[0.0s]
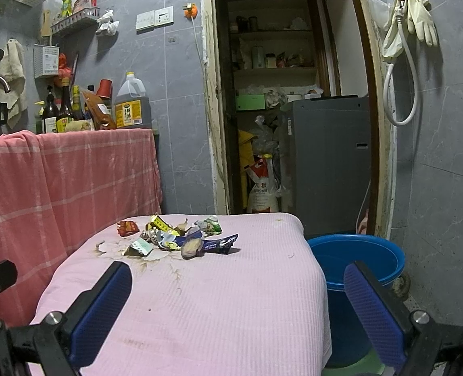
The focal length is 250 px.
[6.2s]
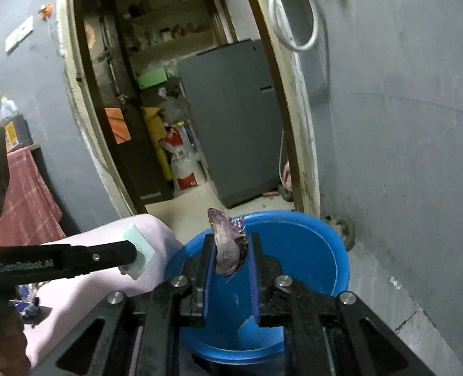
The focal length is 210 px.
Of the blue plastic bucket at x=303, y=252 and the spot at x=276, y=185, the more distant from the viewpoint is the spot at x=276, y=185.
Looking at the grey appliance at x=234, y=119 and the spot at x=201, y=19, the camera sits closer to the grey appliance at x=234, y=119.
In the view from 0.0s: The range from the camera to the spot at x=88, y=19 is 792 mm.
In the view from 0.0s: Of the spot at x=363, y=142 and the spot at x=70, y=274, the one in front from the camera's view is the spot at x=70, y=274.
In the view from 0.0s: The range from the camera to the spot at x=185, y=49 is 876 mm.
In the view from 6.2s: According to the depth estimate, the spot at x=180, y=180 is 1609 mm from the camera.
